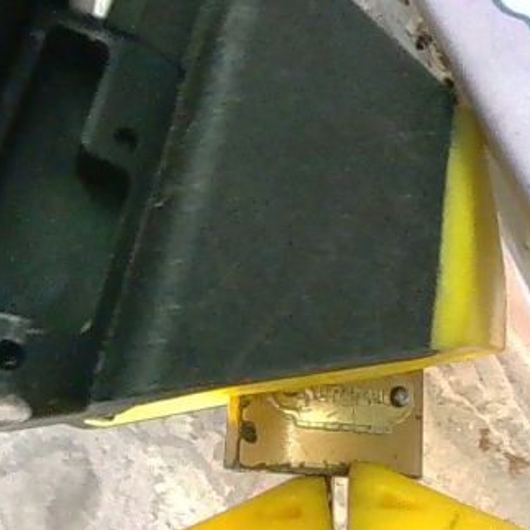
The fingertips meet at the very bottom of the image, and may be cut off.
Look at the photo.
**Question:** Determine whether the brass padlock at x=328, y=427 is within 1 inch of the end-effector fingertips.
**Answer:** Yes.

